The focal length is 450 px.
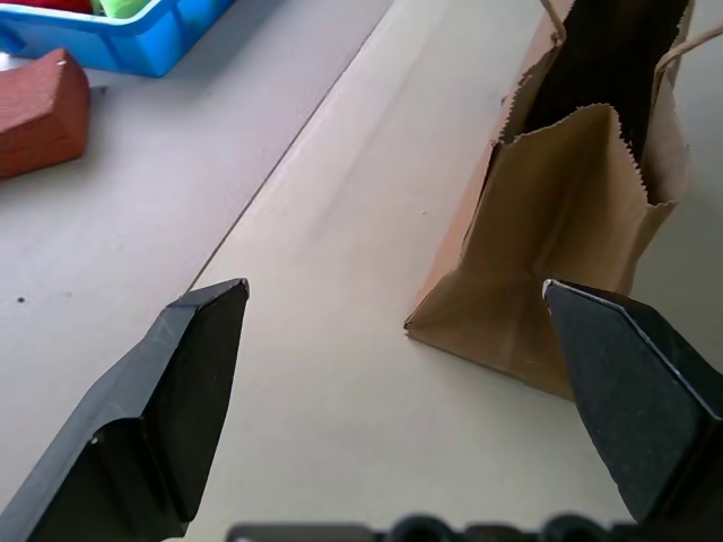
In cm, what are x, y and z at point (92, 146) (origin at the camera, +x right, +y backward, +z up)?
(-22.5, -37.1, 10.8)

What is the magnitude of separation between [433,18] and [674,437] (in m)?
0.44

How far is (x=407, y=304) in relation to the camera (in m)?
0.26

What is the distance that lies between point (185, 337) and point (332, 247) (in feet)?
0.71

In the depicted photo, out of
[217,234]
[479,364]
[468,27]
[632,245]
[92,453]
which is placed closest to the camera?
[92,453]

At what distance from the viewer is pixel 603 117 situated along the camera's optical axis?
143mm

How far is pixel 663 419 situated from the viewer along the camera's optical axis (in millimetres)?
66

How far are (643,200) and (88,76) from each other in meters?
0.48

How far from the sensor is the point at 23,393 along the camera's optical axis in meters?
0.25

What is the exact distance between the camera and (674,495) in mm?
64

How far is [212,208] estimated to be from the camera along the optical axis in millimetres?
316

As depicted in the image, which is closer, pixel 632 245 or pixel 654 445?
pixel 654 445

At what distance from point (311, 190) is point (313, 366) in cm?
13.2

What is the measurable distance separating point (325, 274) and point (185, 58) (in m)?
0.30

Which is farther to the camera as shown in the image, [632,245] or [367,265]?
[367,265]

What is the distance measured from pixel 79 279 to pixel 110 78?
0.757 ft

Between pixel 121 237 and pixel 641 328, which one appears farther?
pixel 121 237

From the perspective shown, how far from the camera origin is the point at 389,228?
11.29 inches

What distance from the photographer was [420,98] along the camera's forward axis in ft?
1.16

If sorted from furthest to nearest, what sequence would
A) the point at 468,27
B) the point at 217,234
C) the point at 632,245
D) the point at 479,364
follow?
the point at 468,27, the point at 217,234, the point at 479,364, the point at 632,245

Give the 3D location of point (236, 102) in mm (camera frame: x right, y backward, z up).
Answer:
(-106, -379, 147)

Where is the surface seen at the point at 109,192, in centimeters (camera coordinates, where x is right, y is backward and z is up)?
(-19.2, -33.9, 6.3)

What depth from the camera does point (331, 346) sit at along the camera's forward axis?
0.25m
